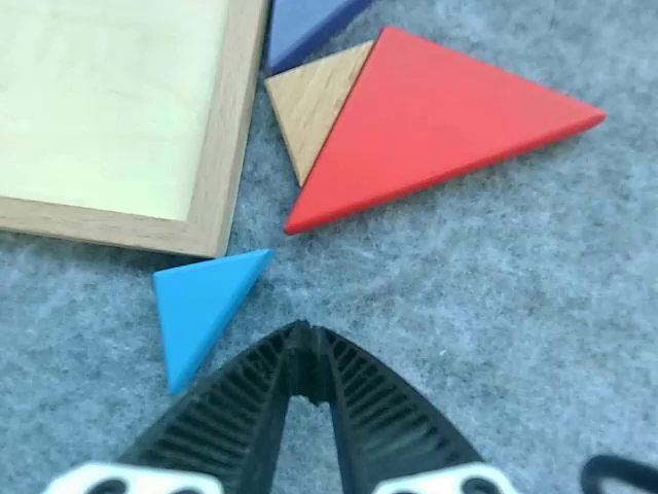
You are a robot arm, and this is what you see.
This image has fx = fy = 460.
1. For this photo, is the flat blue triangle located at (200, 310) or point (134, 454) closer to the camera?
Point (134, 454)
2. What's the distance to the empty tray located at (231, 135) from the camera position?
13.5 cm
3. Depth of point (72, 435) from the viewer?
13.4 cm
